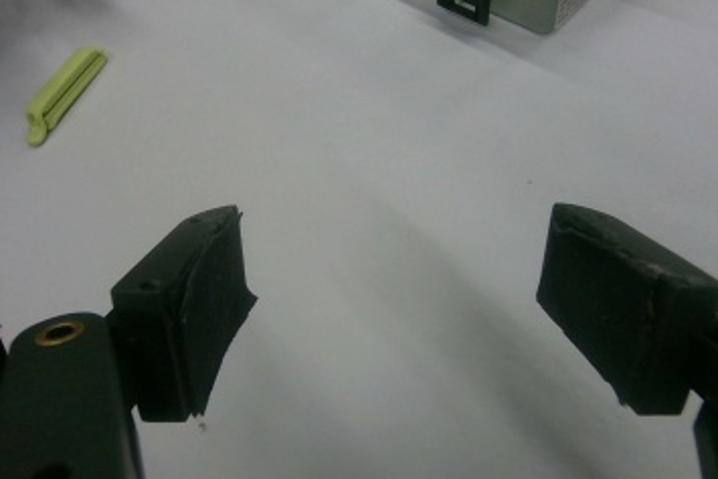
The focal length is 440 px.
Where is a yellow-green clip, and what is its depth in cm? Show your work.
Pixel: (57, 96)
Endpoints: (28, 131), (94, 49)
Apparent span = sqrt((94 - 28)^2 + (131 - 49)^2) = 105 px
Real span ≈ 5.8 cm
Depth = focal length * real span / apparent span = 440 * 5.8 / 105 = 24.3 cm
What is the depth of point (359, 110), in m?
0.191
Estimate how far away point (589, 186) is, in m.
0.149
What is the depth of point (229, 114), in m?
0.211
